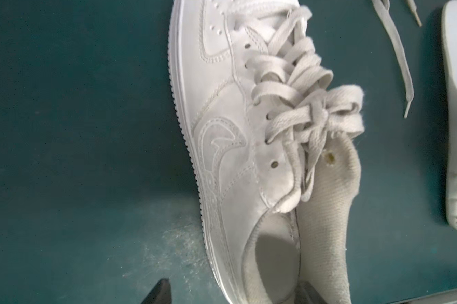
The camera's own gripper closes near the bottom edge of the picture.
How far must the end effector move forward until its tips are level with the white shoe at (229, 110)? Tell me briefly.
8.1 centimetres more.
up or down, gripper frame, gripper line to the white shoe, how far
Answer in a sentence.
I'd say 5.4 centimetres up.
